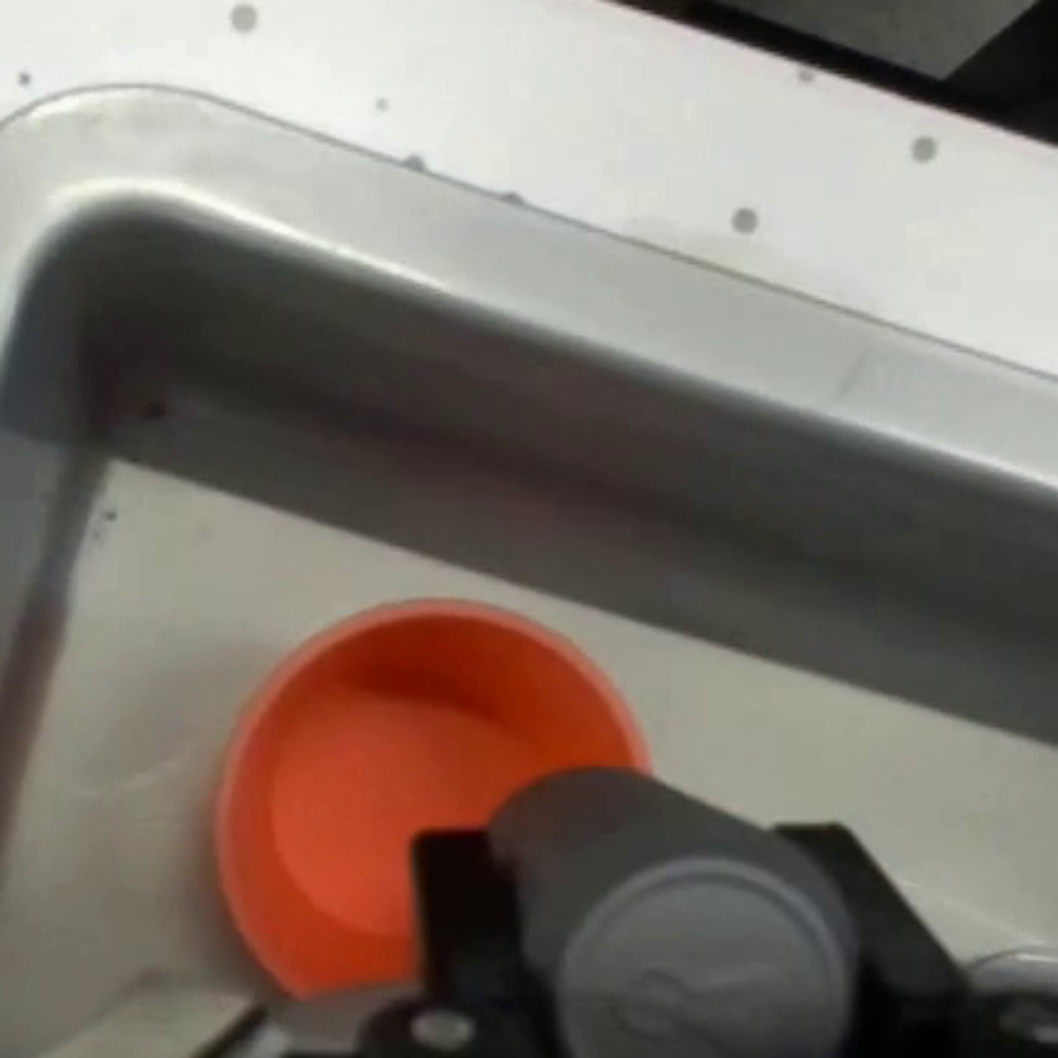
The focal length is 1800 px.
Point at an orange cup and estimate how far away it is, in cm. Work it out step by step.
Pixel: (434, 701)
Opposite edges: (233, 915), (554, 634)
Size in pixels = sqrt((554 - 233)^2 + (915 - 634)^2) = 427 px
Actual size ≈ 5.5 cm
Distance = focal length * actual size / size in pixels = 1800 * 5.5 / 427 = 23.2 cm
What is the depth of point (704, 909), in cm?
14.6
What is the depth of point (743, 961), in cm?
14.6
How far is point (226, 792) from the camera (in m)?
0.223
